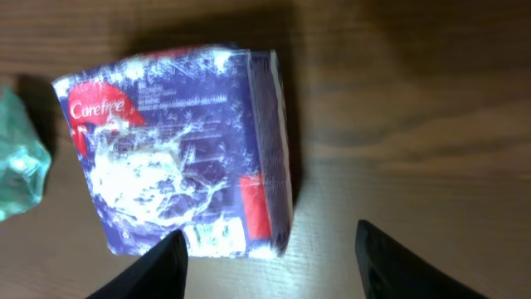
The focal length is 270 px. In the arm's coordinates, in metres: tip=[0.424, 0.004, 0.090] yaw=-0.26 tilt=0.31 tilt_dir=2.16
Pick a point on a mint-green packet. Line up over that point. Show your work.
Mint-green packet: pixel (25, 154)
Where the gripper would land: (296, 167)
Gap right in the image ≈ -0.220 m
Gap up in the image ≈ 0.001 m
Image right, in the arm's axes = (cos(yaw), sin(yaw)) = (cos(-0.26), sin(-0.26)) = (0.966, -0.257)
Image up, in the arm's axes = (-sin(yaw), cos(yaw)) = (0.257, 0.966)
Move = gap right * image right + gap up * image up = -0.220 * (0.966, -0.257) + 0.001 * (0.257, 0.966) = (-0.212, 0.058) m
New position = tip + move = (0.424, 0.004) + (-0.212, 0.058) = (0.212, 0.062) m
Length of the move = sqrt((-0.212)^2 + 0.058^2) = 0.220 m
Lined up before moving (within 0.02 m)? 0.220 >= 0.02, so no
